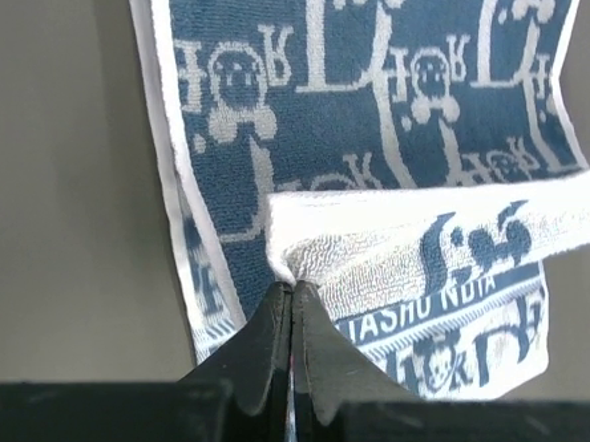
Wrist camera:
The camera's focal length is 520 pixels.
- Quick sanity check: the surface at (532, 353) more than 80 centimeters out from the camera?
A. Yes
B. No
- B.
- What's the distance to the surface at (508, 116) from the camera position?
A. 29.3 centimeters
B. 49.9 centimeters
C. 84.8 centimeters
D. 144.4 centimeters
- A.
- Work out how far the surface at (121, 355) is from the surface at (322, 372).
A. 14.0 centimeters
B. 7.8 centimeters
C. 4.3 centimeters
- A.
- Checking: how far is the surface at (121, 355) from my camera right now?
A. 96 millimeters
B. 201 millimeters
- B.
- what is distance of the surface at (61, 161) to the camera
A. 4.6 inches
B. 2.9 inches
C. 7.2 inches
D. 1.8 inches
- C.
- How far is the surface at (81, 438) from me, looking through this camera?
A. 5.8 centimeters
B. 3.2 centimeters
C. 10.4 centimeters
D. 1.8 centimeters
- B.
